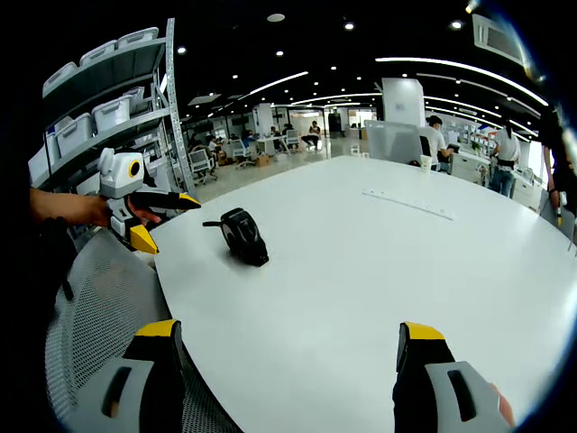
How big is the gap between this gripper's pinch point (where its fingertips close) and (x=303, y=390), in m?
0.100

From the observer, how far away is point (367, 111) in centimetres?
467.6

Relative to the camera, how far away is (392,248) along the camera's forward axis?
0.314 metres

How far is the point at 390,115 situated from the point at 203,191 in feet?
16.863

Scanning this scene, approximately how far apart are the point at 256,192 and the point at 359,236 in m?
0.421

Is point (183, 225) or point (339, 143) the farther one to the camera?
point (339, 143)

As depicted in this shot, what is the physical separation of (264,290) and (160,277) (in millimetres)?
231

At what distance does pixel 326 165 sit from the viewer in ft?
2.990

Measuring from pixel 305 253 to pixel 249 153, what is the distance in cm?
489.9

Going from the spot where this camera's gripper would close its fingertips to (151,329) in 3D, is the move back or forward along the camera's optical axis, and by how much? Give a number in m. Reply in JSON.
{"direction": "back", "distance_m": 0.057}

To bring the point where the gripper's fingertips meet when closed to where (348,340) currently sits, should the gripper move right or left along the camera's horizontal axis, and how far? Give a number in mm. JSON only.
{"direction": "right", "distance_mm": 62}

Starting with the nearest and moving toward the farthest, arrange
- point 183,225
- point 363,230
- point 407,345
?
point 407,345, point 363,230, point 183,225

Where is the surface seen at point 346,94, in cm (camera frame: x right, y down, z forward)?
(170.0, -416.2, 458.8)

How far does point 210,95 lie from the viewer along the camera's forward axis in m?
3.823

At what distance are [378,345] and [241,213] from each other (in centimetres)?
28.5

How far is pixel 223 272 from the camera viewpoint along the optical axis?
12.40 inches

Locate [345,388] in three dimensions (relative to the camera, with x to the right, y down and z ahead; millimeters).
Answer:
(55, 158, 136)

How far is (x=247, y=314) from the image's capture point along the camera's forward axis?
235 millimetres

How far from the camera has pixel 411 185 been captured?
58.8 cm

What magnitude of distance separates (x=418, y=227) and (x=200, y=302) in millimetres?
453

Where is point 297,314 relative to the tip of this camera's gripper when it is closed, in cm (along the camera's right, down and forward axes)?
(0.4, 4.6, 10.3)

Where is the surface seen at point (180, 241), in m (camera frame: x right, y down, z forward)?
(-0.282, 0.029, 0.430)

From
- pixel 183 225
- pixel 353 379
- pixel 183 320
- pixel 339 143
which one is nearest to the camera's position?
pixel 353 379

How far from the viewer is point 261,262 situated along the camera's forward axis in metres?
0.319

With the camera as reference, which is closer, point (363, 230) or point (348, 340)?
point (348, 340)

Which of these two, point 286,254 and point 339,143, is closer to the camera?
point 286,254

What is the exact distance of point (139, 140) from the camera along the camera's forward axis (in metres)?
1.417
